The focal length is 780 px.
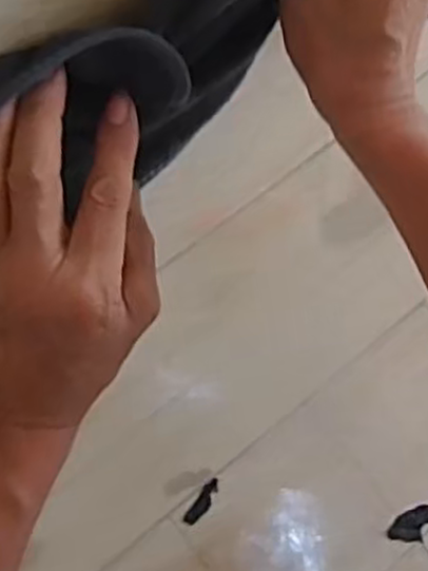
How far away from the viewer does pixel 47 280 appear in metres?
0.32

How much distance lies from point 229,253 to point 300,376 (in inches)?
9.34

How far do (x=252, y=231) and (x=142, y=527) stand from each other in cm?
50.2

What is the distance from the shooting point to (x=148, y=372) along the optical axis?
128.5 cm

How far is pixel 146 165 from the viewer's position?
0.39 m

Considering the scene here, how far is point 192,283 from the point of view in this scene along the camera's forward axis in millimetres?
1300

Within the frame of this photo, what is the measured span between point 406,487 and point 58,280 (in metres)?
1.06

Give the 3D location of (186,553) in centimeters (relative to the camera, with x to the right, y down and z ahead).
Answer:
(-4.1, 41.2, 123.7)

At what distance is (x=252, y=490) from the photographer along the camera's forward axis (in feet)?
4.21

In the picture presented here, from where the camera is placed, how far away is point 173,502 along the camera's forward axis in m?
1.27

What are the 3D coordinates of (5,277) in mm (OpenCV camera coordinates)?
(-85, -4, 325)

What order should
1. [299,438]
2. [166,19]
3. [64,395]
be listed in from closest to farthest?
[166,19], [64,395], [299,438]

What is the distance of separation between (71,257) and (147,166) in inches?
3.40

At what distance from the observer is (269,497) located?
128.2 centimetres

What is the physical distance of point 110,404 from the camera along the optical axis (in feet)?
4.15

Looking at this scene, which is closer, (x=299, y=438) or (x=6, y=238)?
(x=6, y=238)

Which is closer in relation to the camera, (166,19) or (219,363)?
(166,19)

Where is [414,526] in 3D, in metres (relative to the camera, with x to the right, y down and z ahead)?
(0.316, 0.375, 1.228)

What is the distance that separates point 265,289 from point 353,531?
41.1cm

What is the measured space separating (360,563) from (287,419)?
0.25m

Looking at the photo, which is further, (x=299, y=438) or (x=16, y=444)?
(x=299, y=438)

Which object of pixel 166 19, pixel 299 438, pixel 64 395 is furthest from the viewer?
pixel 299 438

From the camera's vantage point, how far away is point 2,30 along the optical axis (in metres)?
0.30
